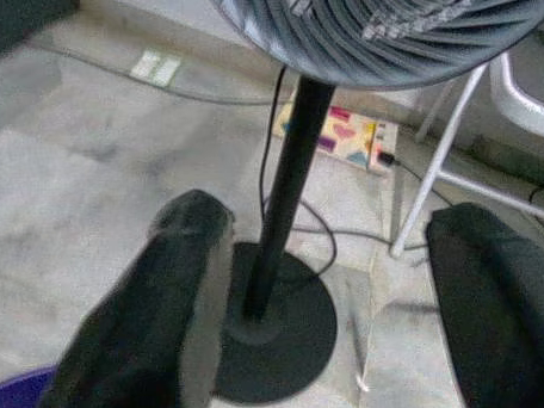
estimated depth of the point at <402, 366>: 0.78 metres.
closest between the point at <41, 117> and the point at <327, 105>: The point at <327, 105>.
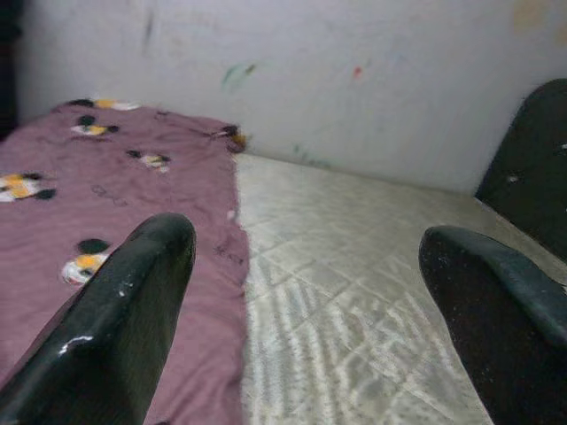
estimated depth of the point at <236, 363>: 0.48 metres.
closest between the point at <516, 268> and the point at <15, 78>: The point at <516, 268>.
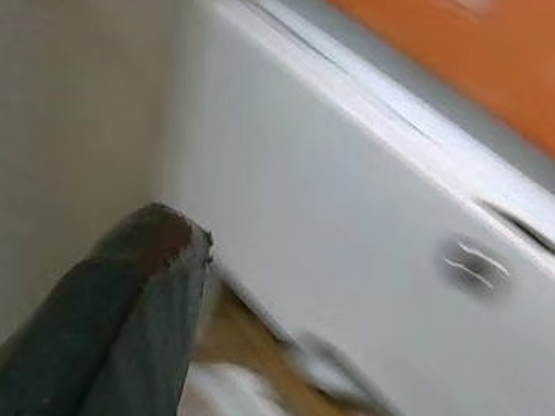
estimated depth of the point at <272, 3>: 0.30 metres.
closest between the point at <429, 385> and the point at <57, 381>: The point at <57, 381>.
